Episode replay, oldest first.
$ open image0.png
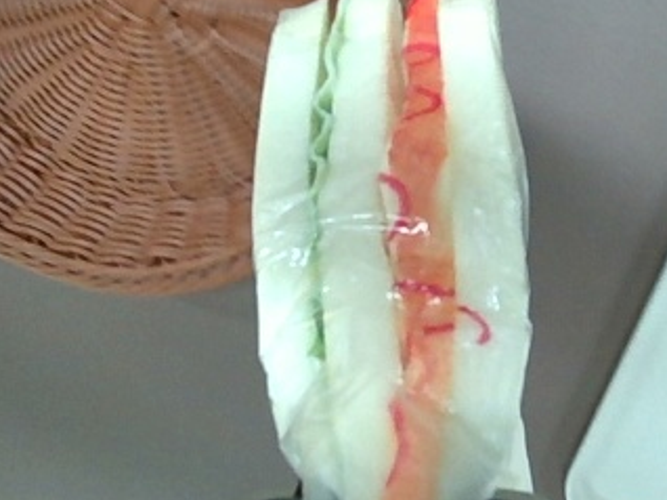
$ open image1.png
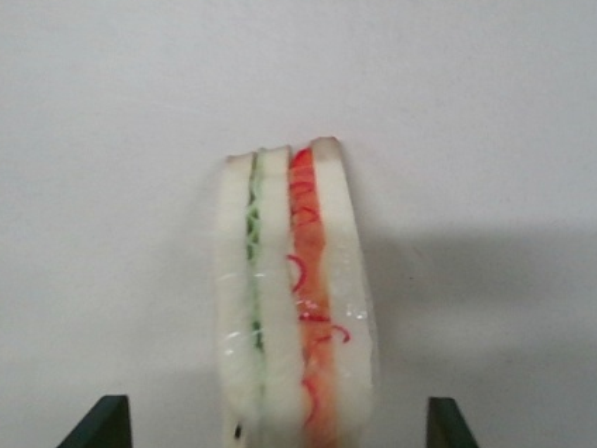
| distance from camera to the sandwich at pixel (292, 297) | 16.7 centimetres. |
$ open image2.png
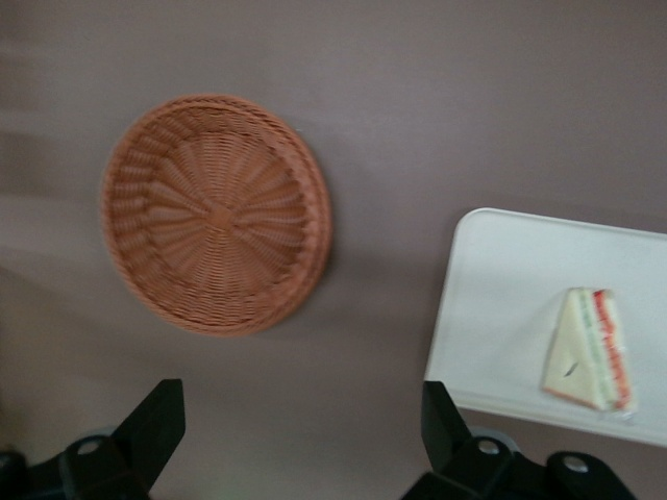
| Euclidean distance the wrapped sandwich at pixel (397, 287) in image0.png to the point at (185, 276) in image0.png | 29.2 centimetres. |
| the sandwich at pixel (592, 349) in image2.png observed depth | 50.7 centimetres. |
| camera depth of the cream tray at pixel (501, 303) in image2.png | 51.5 centimetres. |
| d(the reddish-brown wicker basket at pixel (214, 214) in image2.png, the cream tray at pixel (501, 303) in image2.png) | 38.9 centimetres. |
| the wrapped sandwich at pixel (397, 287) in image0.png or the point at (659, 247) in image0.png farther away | The point at (659, 247) in image0.png. |
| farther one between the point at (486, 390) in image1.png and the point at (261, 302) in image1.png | The point at (486, 390) in image1.png. |
